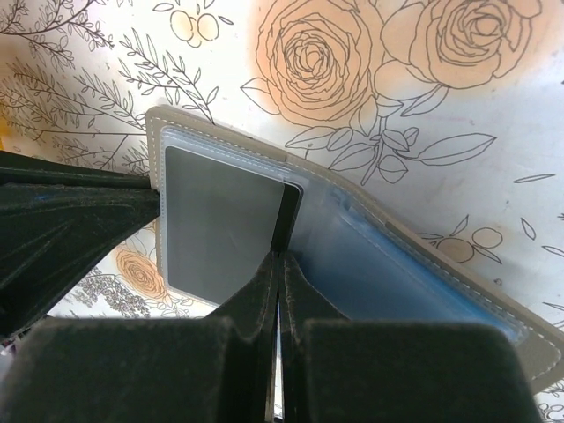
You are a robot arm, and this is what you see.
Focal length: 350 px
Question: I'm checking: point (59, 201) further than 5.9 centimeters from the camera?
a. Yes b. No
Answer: a.

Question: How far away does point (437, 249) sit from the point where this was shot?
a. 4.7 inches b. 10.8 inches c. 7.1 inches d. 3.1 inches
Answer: a.

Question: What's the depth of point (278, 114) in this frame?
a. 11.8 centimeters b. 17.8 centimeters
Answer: a.

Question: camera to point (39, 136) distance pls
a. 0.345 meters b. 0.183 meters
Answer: b.

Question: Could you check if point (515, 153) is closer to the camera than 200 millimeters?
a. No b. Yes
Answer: b.

